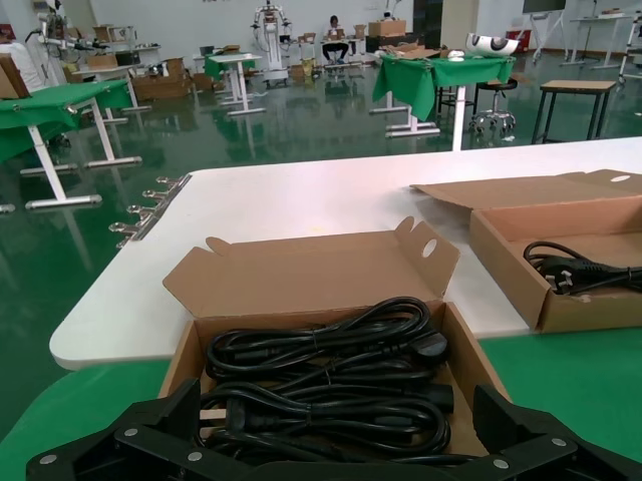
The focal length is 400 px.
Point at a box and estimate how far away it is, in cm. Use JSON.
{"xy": [386, 27], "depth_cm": 491.3}
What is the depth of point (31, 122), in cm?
230.9
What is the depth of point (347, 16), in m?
5.828
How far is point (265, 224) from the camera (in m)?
0.591
